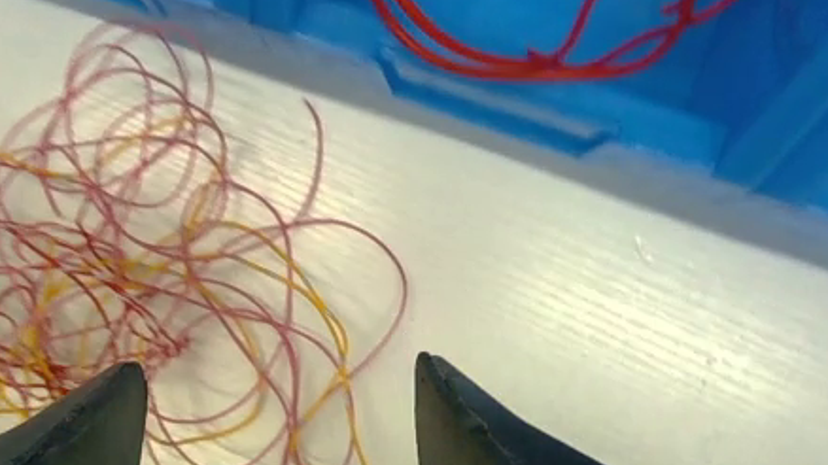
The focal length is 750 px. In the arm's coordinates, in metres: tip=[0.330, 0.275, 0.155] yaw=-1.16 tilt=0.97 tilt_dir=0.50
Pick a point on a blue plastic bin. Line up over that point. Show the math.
Blue plastic bin: at (777, 103)
Where the gripper would land: (340, 361)
Error right in the image: about 0.118 m
Error up in the image: about 0.063 m
Image right, in the arm's axes = (cos(yaw), sin(yaw)) = (cos(-1.16), sin(-1.16)) = (0.399, -0.917)
Image up, in the arm's axes = (-sin(yaw), cos(yaw)) = (0.917, 0.399)
Move = error right * image right + error up * image up = 0.118 * (0.399, -0.917) + 0.063 * (0.917, 0.399) = (0.105, -0.083) m
Target = tip + move = (0.330, 0.275) + (0.105, -0.083) = (0.435, 0.192) m
Distance to move = sqrt(0.105^2 + (-0.083)^2) = 0.134 m
Lined up to begin with (within 0.02 m)? 0.134 >= 0.02, so no
